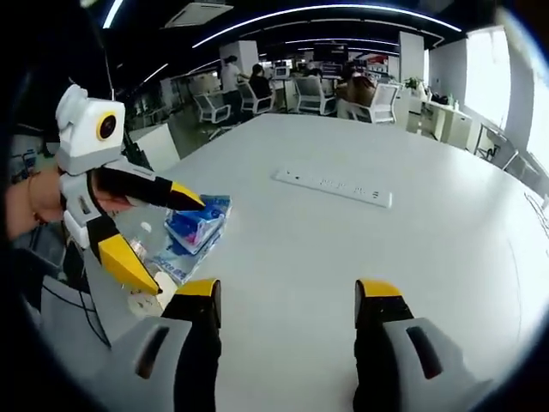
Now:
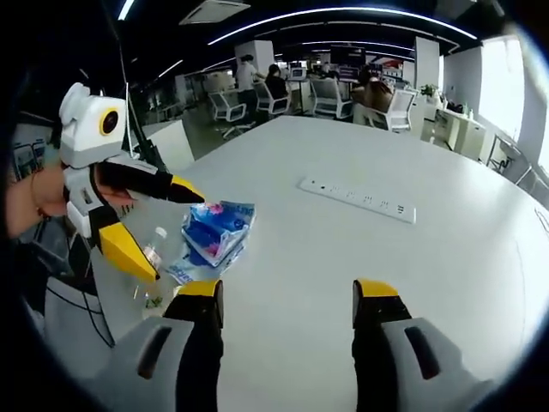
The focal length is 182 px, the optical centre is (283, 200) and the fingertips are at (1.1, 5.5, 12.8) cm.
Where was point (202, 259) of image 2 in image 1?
[183, 249]
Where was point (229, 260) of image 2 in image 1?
[206, 248]
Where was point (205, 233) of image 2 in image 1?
[185, 225]
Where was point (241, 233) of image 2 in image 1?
[217, 221]
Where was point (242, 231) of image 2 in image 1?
[218, 219]
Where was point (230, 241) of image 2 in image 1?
[207, 229]
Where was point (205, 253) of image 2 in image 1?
[185, 243]
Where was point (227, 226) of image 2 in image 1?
[205, 215]
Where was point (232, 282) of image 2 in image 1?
[219, 275]
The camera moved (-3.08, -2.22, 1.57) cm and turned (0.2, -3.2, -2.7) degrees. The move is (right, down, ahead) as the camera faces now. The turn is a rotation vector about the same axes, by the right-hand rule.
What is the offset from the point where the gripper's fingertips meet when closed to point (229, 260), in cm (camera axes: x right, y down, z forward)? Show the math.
In image 1: (206, 248)
Lens distortion: small
Without the rotation = (206, 248) rotated by (-0.2, 3.2, 2.7) degrees = (216, 244)
Shift in y = 244 - 260 = -16 px
Pixels from centre = 244 - 200 = 44 px
Depth = (focal length × move down - pixels from centre × move ahead) / shift = (182 × (-2.22) - 44 × 1.57) / (-16) = (-404.04 - 69.08) / (-16) = -473.12 / (-16) = 29.6 cm
Right of the camera ≈ -9.5 cm
Down from the camera ≈ 10.6 cm
Offset = (right, down, depth) - fingertips = (-9.5, 10.6, 29.6) - (1.1, 5.5, 12.8) = (-10.6, 5.1, 16.8) cm
Between the fingers? no
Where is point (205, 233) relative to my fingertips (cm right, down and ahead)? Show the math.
In image 1: (185, 225)
Lens distortion: too large to triangulate
Estimated depth ≈ 32.3 cm
Right of the camera ≈ -15.1 cm
Down from the camera ≈ 6.5 cm
Offset = (right, down, depth) - fingertips = (-15.1, 6.5, 32.3) - (1.1, 5.5, 12.8) = (-16.2, 1.0, 19.5) cm
Between the fingers? no
